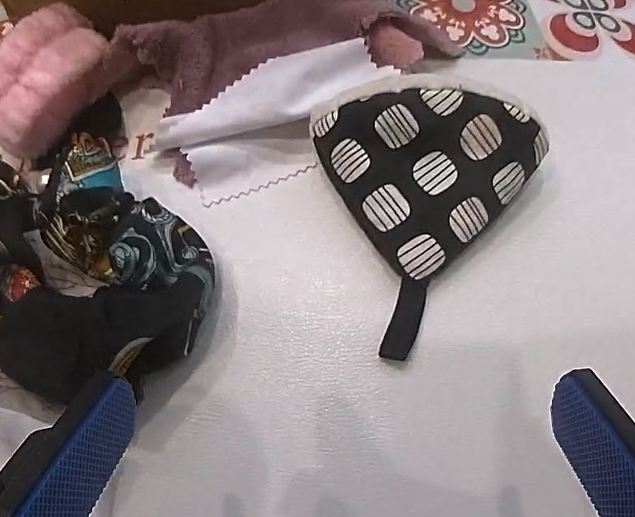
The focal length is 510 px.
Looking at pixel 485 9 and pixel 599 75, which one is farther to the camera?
pixel 485 9

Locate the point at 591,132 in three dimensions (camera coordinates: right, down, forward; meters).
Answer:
(0.148, -0.067, 0.241)

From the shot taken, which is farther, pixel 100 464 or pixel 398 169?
pixel 398 169

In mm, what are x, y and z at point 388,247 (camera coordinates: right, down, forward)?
(29, -4, 210)

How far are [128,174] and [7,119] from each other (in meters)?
0.07

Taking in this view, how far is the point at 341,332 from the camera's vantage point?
8.41 inches

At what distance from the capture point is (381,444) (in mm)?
195

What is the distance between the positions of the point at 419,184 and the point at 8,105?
20.8 cm

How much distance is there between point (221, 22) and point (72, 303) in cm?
17.4

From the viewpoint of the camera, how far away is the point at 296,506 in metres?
0.19

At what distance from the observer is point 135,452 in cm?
20.0

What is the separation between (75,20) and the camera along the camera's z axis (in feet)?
0.78

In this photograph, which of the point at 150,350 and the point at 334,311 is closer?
the point at 150,350

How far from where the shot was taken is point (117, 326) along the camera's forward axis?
0.587 feet

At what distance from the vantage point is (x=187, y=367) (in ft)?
0.70

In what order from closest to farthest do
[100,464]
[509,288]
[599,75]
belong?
[100,464] < [509,288] < [599,75]

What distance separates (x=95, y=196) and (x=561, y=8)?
30.0 cm

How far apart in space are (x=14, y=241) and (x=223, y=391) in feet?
0.36

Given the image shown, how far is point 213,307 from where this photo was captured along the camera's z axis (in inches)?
8.75

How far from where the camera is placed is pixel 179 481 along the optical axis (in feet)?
0.64

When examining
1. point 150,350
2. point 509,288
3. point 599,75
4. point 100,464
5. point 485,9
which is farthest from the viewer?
point 485,9

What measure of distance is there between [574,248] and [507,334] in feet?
0.18

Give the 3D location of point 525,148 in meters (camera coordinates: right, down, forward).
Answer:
(0.088, -0.046, 0.199)
